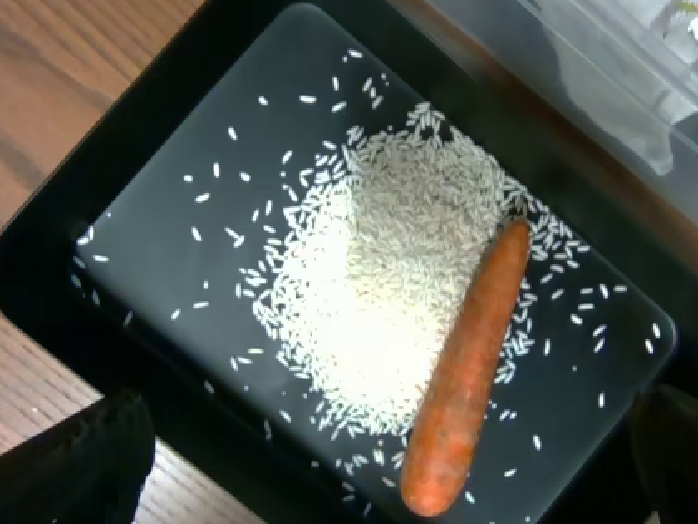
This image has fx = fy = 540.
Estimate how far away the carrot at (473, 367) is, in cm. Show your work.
Actual size ≈ 2.4 cm
Edge pixels: (439, 358), (494, 373)
Size in the image = √((494 − 439)² + (373 − 358)²) = 57 px
Distance = focal length × actual size ÷ size in the image = 540 × 2.4 ÷ 57 = 22.7 cm
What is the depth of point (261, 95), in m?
0.244
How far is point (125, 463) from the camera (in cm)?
8.7
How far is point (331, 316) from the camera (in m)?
0.247
